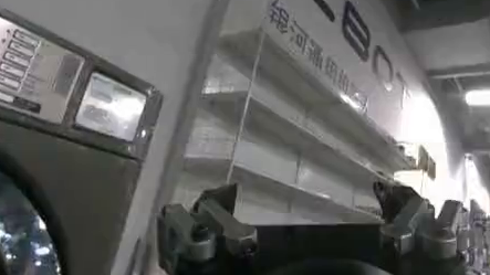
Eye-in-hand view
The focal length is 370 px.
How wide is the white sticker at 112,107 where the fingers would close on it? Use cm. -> It measures about 9.8 cm.
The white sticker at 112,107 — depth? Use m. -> Estimated at 0.588 m.
